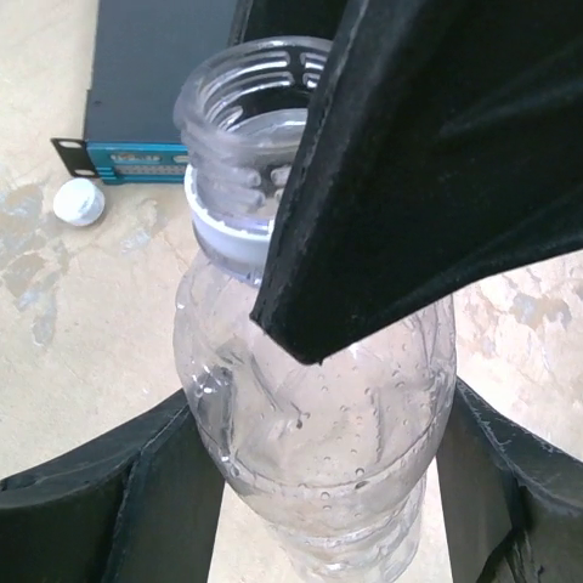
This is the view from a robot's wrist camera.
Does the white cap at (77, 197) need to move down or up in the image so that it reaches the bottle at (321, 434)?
Down.
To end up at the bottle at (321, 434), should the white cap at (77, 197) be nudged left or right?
Right.
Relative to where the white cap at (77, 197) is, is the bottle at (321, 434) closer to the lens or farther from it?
Closer.
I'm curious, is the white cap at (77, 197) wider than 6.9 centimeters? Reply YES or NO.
NO.
